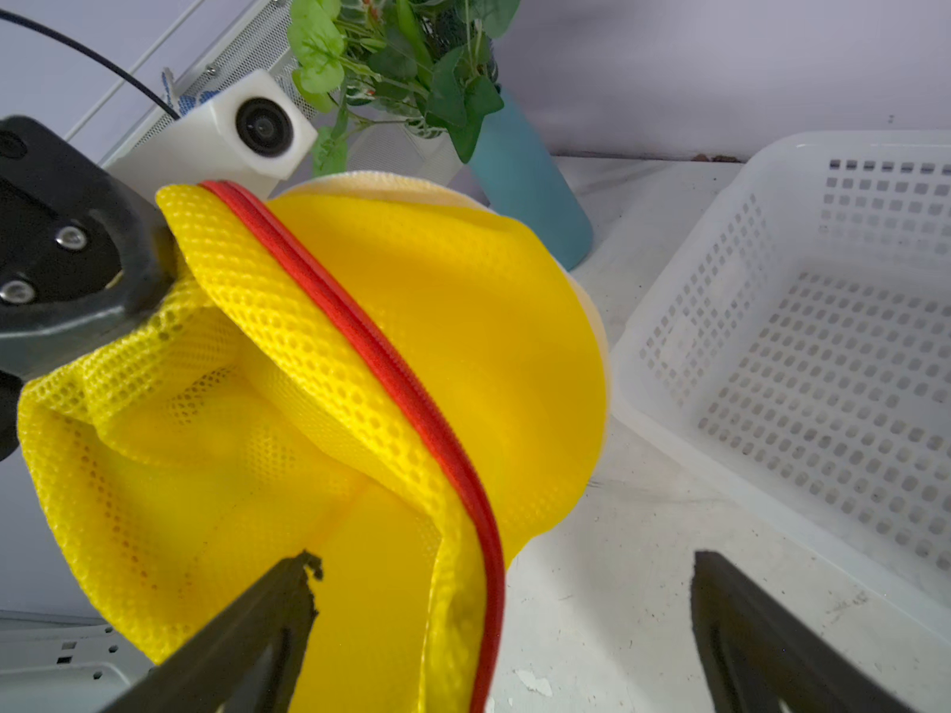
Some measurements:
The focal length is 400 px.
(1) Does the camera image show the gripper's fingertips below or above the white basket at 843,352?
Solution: In the camera image, the gripper's fingertips are below the white basket at 843,352.
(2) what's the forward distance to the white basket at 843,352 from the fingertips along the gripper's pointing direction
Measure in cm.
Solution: The axial distance from the jaws to the white basket at 843,352 is 22.6cm.
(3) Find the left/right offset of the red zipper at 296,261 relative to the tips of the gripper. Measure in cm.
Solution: Seen from the wrist camera, the red zipper at 296,261 is offset from the fingertips by 4.4cm to the left.
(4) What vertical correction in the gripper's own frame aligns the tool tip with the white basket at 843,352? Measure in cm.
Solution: The TCP, moving up or down in the gripper's own frame to center on the white basket at 843,352, needs to go 5.9cm down.
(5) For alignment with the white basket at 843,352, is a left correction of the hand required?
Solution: no
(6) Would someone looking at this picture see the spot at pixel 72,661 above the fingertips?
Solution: No.
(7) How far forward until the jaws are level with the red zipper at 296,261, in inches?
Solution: The fingertips would draw even with the red zipper at 296,261 after a forward move of 0.9in.
